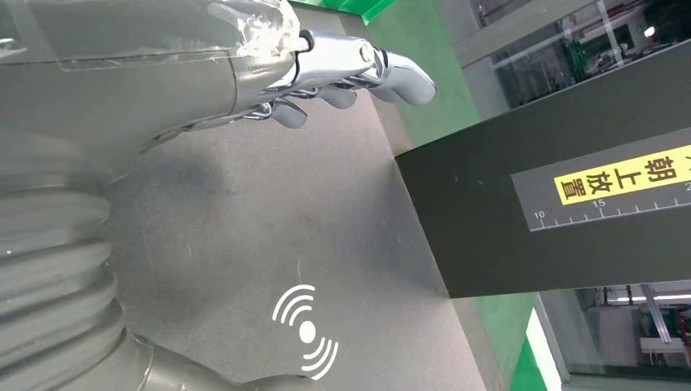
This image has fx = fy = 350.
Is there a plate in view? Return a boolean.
true
